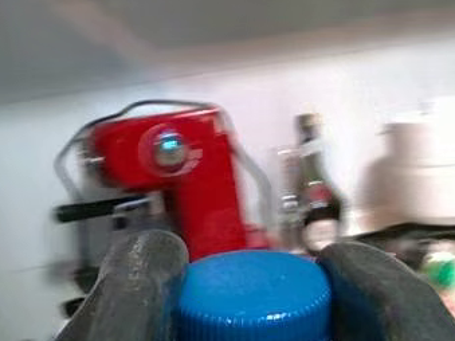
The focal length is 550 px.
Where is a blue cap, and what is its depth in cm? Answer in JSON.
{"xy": [254, 306], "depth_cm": 8.5}
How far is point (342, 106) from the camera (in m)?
0.969
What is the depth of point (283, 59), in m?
0.932
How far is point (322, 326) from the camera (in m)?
0.086
